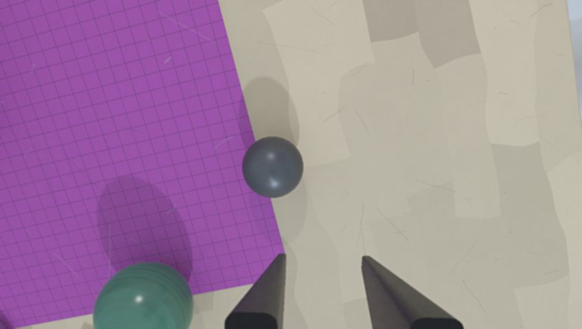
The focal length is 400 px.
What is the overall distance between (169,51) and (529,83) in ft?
0.767

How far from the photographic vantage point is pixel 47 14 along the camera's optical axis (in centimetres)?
26.4

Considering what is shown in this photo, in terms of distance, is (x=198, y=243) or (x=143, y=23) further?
(x=198, y=243)

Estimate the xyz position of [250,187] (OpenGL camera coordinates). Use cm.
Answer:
(-2.5, -1.4, -25.1)

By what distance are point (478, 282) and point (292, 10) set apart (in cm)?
23.1

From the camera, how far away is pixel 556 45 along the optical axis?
25.0 centimetres

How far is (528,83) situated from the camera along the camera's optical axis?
0.257 metres

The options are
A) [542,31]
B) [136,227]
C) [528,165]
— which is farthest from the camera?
[136,227]

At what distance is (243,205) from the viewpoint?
0.287 meters

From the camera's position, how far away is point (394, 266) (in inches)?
11.53

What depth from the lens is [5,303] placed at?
320 millimetres

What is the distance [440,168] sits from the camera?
0.273 m

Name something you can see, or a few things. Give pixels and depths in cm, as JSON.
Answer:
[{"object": "ball", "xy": [272, 166], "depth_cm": 23.9}]

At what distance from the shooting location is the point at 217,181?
0.284m

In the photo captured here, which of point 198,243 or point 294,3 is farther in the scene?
point 198,243

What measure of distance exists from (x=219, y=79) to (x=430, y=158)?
15.2 cm

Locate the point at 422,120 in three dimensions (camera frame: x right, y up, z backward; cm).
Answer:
(8.7, 2.9, -26.6)

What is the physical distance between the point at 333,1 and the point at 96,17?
6.07 inches
